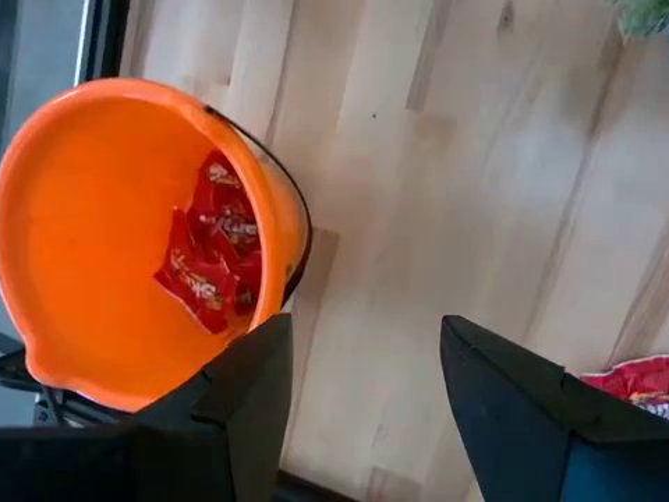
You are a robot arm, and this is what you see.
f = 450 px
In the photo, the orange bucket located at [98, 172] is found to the left of the gripper.
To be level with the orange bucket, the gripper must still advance 7 inches.
